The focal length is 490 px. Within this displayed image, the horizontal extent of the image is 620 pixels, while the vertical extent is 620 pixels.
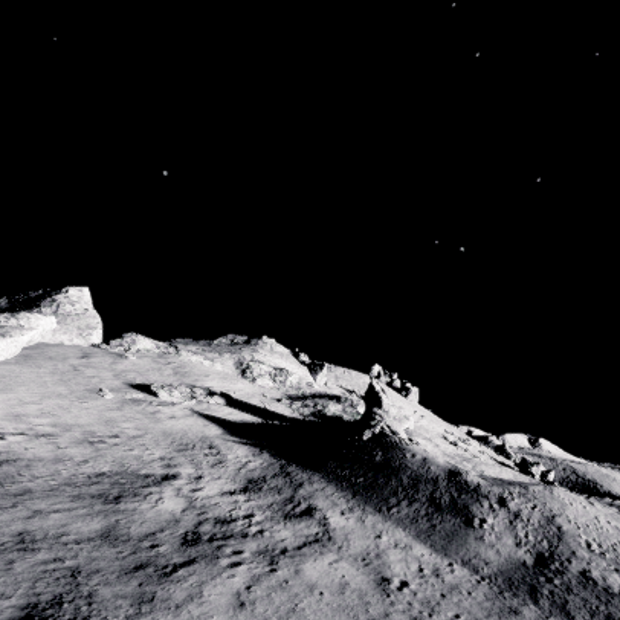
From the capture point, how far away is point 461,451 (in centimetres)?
5188

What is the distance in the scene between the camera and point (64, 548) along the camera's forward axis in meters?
12.0

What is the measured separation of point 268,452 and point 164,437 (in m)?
5.54

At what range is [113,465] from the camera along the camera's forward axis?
19.9 meters

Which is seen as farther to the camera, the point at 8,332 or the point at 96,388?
the point at 8,332

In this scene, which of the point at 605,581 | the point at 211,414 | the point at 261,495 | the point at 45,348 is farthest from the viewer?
the point at 45,348

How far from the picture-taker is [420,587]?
13.2m

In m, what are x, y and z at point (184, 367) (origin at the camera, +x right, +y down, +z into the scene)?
(-10.94, 5.36, 43.04)

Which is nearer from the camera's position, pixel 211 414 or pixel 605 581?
pixel 605 581

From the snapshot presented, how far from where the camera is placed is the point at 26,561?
1092 centimetres

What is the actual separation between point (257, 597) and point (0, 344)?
2790cm

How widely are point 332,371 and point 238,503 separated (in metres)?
47.9

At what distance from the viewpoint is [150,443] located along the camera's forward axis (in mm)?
23917

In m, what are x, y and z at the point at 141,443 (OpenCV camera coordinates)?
(-8.09, 6.63, 23.58)

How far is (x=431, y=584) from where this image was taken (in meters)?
13.5

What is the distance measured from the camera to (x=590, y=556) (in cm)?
1674

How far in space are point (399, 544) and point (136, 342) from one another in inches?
1354

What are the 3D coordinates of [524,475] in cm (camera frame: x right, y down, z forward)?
(1606, 1262, 3507)

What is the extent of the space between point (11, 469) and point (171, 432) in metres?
10.0

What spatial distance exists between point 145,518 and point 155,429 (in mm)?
11392

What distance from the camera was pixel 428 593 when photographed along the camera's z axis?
12816 millimetres

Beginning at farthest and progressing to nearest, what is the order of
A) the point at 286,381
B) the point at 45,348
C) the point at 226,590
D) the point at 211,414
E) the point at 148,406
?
the point at 286,381 → the point at 45,348 → the point at 211,414 → the point at 148,406 → the point at 226,590

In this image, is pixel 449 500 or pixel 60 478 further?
pixel 449 500
